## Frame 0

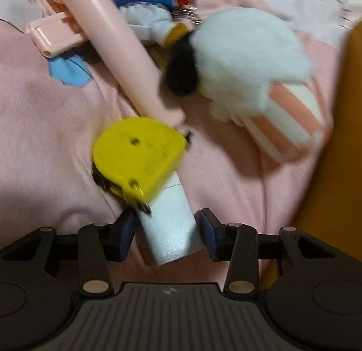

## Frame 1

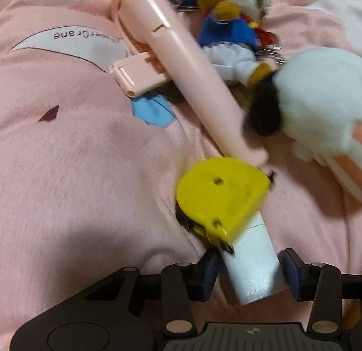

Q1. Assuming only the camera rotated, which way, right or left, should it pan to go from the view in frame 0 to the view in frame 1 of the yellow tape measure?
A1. left

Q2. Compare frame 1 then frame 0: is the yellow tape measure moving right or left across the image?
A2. left

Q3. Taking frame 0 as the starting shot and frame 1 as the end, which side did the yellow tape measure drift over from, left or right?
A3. left

